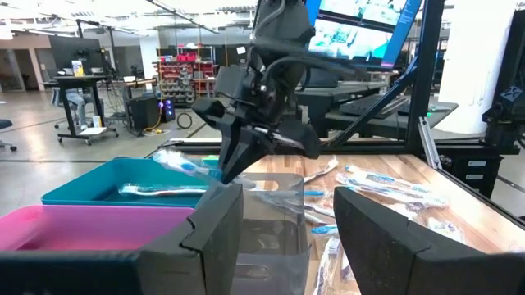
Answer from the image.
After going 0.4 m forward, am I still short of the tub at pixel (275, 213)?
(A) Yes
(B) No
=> (B) No
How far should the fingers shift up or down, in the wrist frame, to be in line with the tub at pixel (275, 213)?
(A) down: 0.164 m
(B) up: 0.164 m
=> (A) down: 0.164 m
